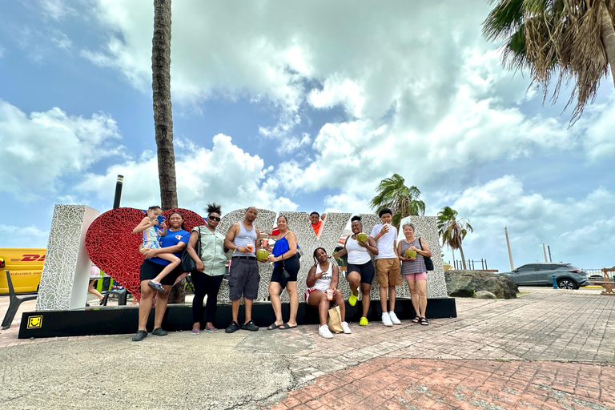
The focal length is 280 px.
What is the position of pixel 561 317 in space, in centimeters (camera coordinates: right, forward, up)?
(537, 593, -238)

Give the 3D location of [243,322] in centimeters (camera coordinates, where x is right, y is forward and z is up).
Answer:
(-104, 459, -192)

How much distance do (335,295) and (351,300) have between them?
59cm

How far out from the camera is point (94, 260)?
4453 mm

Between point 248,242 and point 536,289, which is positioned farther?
point 536,289

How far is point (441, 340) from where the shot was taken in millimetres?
3816

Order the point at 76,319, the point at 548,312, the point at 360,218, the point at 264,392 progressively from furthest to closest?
1. the point at 548,312
2. the point at 360,218
3. the point at 76,319
4. the point at 264,392

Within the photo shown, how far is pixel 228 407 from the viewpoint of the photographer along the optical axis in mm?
1896

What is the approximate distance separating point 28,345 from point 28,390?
194cm

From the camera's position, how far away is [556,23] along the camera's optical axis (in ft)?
21.9

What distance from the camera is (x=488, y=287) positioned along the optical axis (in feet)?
34.4

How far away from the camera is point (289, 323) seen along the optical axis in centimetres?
455

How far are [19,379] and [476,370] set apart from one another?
4056mm

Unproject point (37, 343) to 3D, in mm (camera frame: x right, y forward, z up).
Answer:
(-3434, 3570, -1765)

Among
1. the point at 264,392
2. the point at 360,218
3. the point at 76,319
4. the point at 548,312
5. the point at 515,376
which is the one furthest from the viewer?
the point at 548,312

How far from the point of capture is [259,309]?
4688mm

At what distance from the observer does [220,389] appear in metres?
2.16

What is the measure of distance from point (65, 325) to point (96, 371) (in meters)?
2.22

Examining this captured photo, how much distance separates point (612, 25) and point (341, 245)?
8.51 m

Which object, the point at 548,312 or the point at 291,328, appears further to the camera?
the point at 548,312

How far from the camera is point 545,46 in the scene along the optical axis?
6629mm

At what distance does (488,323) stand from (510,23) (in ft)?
26.9

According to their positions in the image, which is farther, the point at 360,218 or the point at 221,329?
the point at 360,218
